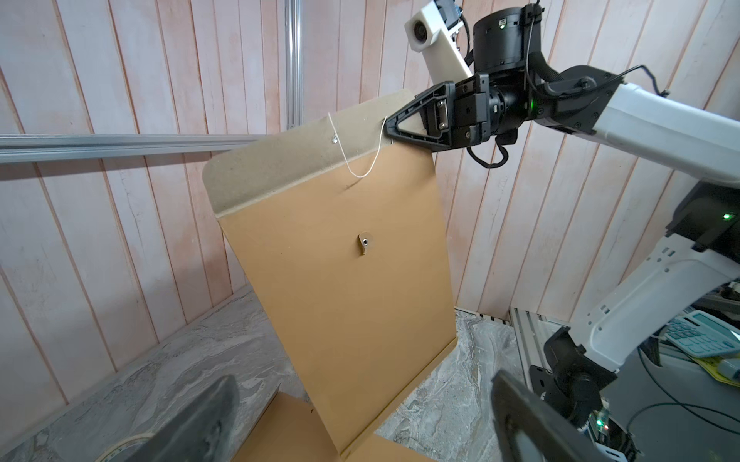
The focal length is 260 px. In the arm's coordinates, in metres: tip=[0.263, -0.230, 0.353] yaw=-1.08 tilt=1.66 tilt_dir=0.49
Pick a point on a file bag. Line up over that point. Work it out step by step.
File bag: at (340, 280)
Spot straight below the gripper: below the picture
Offset right in the picture ≈ -0.020 m
Offset up in the picture ≈ 0.156 m
Picture right, in the arm's axes = (cos(yaw), sin(yaw)) = (cos(-1.08), sin(-1.08)) = (0.471, -0.882)
Picture up, in the arm's axes = (-sin(yaw), cos(yaw)) = (0.882, 0.471)
Move = offset right × picture right + offset up × picture up = -0.020 × (0.471, -0.882) + 0.156 × (0.882, 0.471) = (0.128, 0.091) m
Target = tip + move = (0.263, -0.230) + (0.128, 0.091) = (0.391, -0.139) m
Distance to move = √(0.128² + 0.091²) = 0.157 m
Already lined up (within 0.02 m)? 0.157 ≥ 0.02, so no
